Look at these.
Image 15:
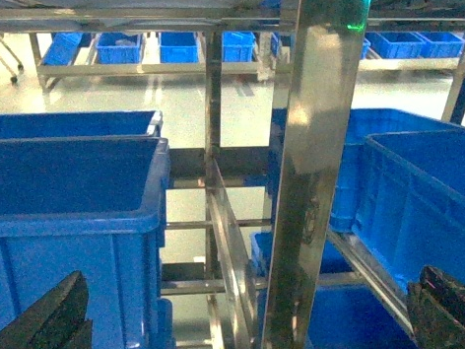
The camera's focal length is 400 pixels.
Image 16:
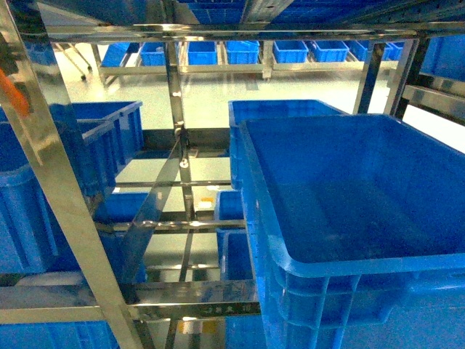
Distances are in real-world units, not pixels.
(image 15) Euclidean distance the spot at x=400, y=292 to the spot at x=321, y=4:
18 in
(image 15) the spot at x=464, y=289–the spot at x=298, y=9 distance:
7 in
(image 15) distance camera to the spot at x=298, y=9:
8 in
